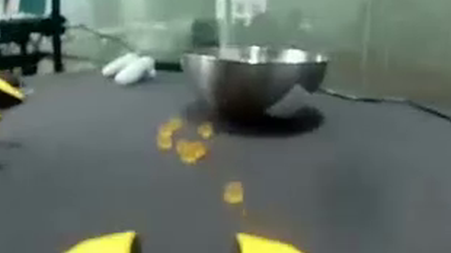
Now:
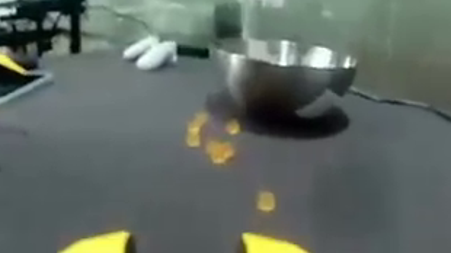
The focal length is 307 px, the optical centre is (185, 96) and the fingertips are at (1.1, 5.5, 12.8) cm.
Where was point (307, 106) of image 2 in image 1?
[278, 104]
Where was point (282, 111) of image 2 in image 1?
[254, 110]
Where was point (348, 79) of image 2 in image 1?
[318, 74]
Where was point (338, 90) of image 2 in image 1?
[308, 86]
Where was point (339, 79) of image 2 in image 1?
[308, 74]
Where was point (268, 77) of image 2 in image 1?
[238, 77]
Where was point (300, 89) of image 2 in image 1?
[270, 86]
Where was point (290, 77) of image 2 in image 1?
[259, 75]
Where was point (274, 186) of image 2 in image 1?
[247, 181]
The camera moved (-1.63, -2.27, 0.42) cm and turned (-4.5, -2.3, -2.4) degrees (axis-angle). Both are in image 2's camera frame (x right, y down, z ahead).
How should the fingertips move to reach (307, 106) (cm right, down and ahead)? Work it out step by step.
In image 1: (278, 104)
Lens distortion: small
With the camera's turn undone = (278, 104) rotated by (4.5, 2.3, 2.4) degrees = (292, 84)
Parallax in y = 84 - 106 = -22 px
Pixels from centre = 84 - 96 = -12 px
Depth = (focal length × move down - pixels from centre × move ahead) / parallax = (307 × (-2.27) - (-12) × 0.42) / (-22) = (-696.89 - (-5.04)) / (-22) = -691.85 / (-22) = 31.4 cm
Right of the camera ≈ 13.2 cm
Down from the camera ≈ 1.1 cm
Offset = (right, down, depth) - fingertips = (13.2, 1.1, 31.4) - (1.1, 5.5, 12.8) = (12.1, -4.4, 18.6) cm
Between the fingers? no
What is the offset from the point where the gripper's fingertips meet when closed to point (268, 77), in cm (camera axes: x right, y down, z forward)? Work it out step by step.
In image 1: (238, 77)
Lens distortion: small
With the camera's turn undone = (238, 77) rotated by (4.5, 2.3, 2.4) degrees = (253, 55)
Parallax in y = 55 - 77 = -22 px
Pixels from centre = 55 - 96 = -41 px
Depth = (focal length × move down - pixels from centre × move ahead) / parallax = (307 × (-2.27) - (-41) × 0.42) / (-22) = (-696.89 - (-17.22)) / (-22) = -679.67 / (-22) = 30.9 cm
Right of the camera = (x - centre x) × depth / focal length = (268 - 185) × 30.9 / 307 = 8.4 cm
Down from the camera = (y - centre y) × depth / focal length = (77 - 96) × 30.9 / 307 = -1.9 cm
Offset = (right, down, depth) - fingertips = (8.4, -1.9, 30.9) - (1.1, 5.5, 12.8) = (7.3, -7.4, 18.1) cm
Between the fingers? no
